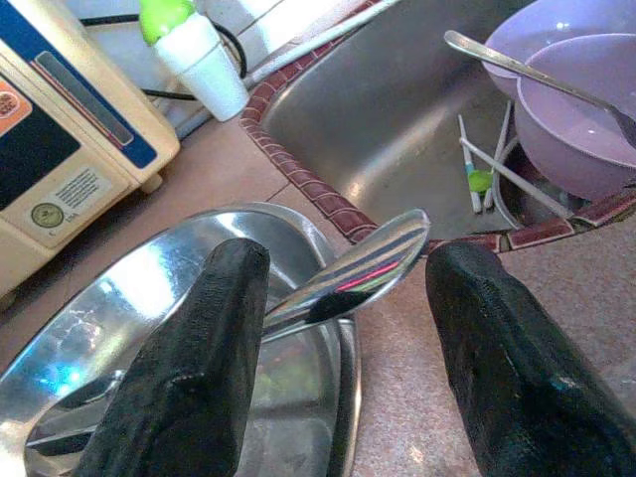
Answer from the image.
Identify whichever of point [586, 165] and point [557, 109] lies farther from the camera.
A) point [557, 109]
B) point [586, 165]

A)

Identify whichever of point [213, 213] and point [434, 361] lies farther from the camera.
A) point [434, 361]
B) point [213, 213]

B)

Identify whichever of point [514, 329] and point [156, 266] lies farther from the camera.
A) point [156, 266]
B) point [514, 329]

A)

Not the pixel distance, the real one: how far is point [156, 266] from point [514, 329]?
A) 33.6 centimetres
B) 17.0 centimetres

B)

What's the length of the vector from point [586, 165] to point [557, 109]?
A) 40.7 centimetres
B) 19.0 centimetres
C) 8.9 centimetres

C)

